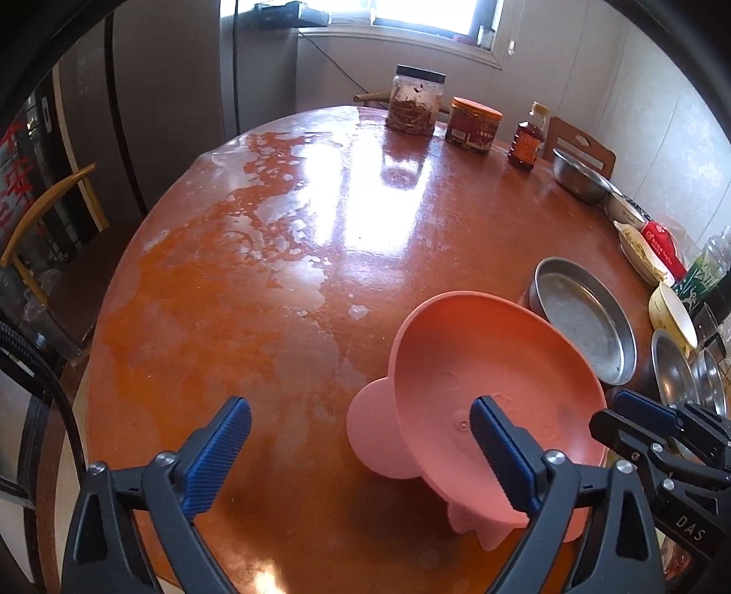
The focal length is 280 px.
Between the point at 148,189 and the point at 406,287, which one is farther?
the point at 148,189

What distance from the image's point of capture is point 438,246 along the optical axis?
0.780 ft

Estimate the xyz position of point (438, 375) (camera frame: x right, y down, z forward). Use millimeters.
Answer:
(43, 32, 154)

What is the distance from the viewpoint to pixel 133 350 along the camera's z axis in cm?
14.3

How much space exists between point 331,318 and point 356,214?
0.396 feet

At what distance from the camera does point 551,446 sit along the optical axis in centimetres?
13.7

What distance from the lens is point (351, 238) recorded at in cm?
22.8

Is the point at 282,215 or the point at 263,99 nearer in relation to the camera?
the point at 282,215

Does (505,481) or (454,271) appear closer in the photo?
(505,481)

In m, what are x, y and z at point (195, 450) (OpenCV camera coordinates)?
(-0.053, 0.042, 0.071)

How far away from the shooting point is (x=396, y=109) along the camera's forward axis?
415 mm

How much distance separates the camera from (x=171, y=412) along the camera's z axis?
0.13 meters

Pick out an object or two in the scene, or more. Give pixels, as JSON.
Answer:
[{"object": "wooden chair", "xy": [41, 229]}]

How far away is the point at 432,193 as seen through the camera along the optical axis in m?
0.30

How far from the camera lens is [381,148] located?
1.202ft

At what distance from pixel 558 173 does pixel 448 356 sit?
1.871 feet

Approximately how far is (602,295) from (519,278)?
113mm

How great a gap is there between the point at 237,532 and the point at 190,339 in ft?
0.39
